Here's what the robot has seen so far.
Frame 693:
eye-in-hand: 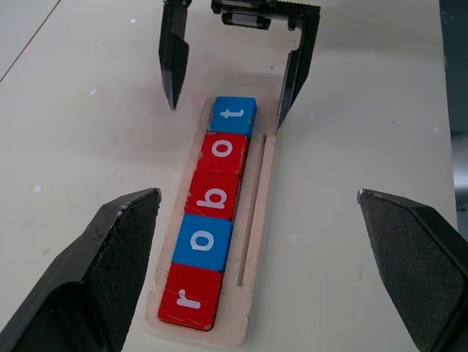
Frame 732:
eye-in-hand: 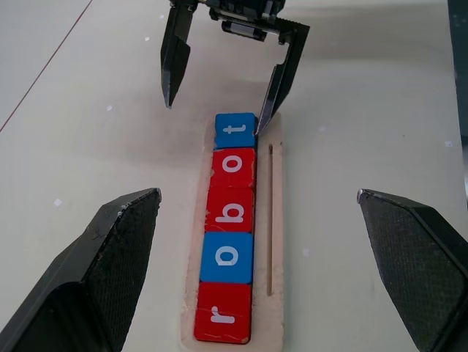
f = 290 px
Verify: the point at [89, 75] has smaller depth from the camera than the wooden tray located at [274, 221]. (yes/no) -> No
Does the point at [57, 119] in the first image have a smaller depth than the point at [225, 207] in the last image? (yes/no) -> No
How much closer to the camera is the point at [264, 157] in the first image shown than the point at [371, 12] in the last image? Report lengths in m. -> 0.073 m
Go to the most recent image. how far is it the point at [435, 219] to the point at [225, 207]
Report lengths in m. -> 0.134 m
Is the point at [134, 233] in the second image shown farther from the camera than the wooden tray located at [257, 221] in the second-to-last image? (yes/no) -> No
